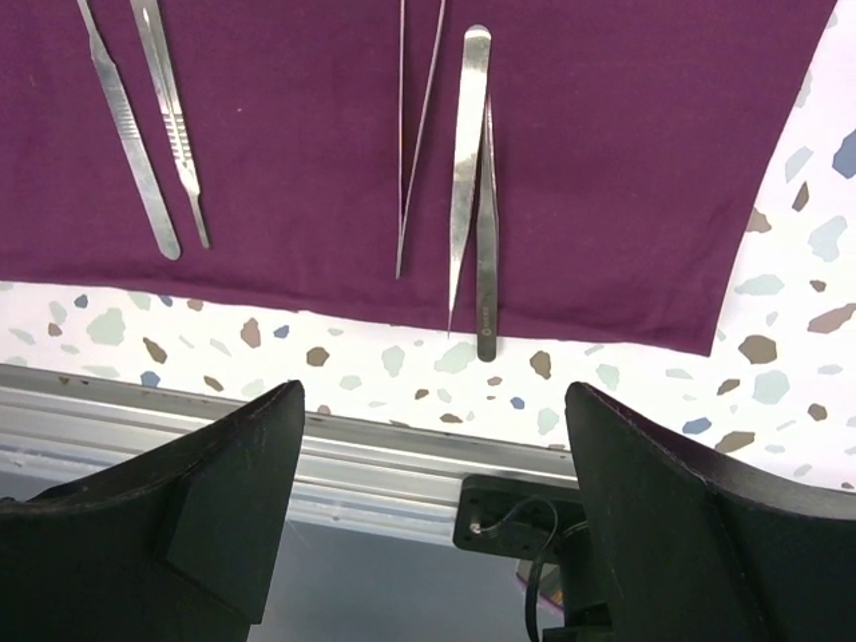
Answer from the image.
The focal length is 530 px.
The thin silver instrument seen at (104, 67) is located 0.21 metres from the end effector's fingertips.
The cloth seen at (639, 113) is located 0.15 metres from the end effector's fingertips.
